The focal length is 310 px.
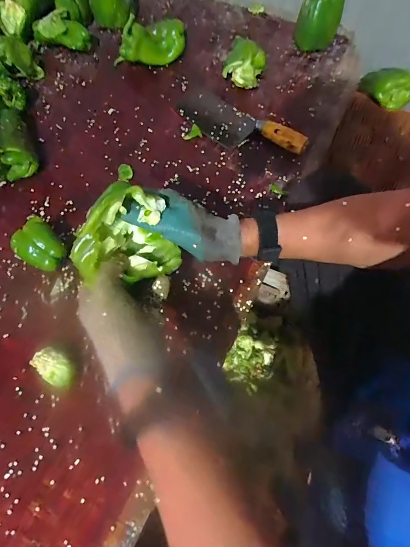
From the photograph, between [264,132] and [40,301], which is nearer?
[40,301]

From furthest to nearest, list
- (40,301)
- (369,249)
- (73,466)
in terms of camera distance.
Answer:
(40,301), (73,466), (369,249)

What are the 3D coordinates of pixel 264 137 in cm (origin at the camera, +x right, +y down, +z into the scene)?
(10.6, -24.1, 54.6)

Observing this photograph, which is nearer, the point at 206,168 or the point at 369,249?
the point at 369,249

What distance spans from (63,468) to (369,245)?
45.2cm

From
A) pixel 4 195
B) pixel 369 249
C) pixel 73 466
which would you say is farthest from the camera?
pixel 4 195

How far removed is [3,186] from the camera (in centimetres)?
54.2

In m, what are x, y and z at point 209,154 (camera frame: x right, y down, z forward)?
(0.009, -0.213, 0.551)

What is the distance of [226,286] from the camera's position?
46.7cm

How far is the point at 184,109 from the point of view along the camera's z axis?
591mm

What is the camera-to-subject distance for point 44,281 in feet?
1.55

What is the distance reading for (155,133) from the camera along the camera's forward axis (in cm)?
57.8

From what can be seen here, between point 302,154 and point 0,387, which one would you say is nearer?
point 0,387

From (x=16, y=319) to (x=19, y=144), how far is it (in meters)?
0.30

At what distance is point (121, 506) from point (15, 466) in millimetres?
146

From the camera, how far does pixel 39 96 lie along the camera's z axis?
605 millimetres

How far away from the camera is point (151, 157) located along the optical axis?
55.5 centimetres

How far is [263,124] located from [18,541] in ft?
2.28

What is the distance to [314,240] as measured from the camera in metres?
0.33

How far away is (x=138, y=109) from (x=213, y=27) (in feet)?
0.83

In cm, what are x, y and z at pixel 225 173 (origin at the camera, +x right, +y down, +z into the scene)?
(3.6, -17.4, 53.7)

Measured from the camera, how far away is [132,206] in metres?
0.31

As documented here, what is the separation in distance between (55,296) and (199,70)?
51.7 centimetres
